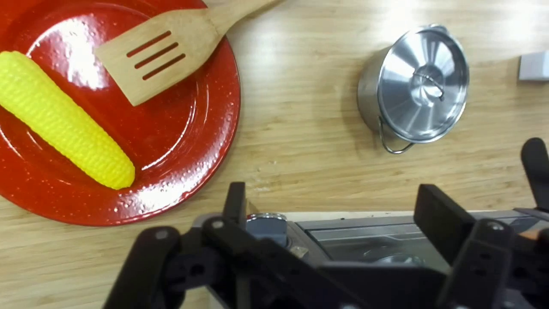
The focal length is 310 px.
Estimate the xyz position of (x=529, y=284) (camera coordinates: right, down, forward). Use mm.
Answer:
(92, 47, 114)

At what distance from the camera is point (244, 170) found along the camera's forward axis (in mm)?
357

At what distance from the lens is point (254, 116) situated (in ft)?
1.159

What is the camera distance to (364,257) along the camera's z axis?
0.912 ft

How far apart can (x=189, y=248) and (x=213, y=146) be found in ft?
0.726

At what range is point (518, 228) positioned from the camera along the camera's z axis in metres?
0.331

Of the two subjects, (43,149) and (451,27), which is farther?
(451,27)

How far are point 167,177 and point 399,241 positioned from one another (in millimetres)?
239

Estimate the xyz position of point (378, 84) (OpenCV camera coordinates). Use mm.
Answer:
(109, -75, 331)

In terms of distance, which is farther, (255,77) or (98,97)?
(255,77)

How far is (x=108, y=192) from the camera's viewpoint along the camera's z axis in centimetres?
30.5

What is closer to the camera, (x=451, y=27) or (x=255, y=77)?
(x=255, y=77)

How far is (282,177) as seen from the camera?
37.0 centimetres

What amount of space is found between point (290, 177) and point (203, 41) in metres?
0.175

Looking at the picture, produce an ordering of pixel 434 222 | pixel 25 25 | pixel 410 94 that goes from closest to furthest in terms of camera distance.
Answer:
pixel 434 222
pixel 25 25
pixel 410 94

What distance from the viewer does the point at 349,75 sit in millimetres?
379

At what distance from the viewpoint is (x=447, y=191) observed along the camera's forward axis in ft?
1.448

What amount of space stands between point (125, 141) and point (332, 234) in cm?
22.1

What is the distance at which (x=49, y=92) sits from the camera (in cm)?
26.5

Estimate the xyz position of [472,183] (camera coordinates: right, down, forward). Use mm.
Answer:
(285, 39, 452)

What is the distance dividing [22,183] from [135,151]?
97 millimetres

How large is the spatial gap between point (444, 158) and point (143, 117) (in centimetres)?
38.5

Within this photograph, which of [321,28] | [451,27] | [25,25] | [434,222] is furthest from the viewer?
[451,27]
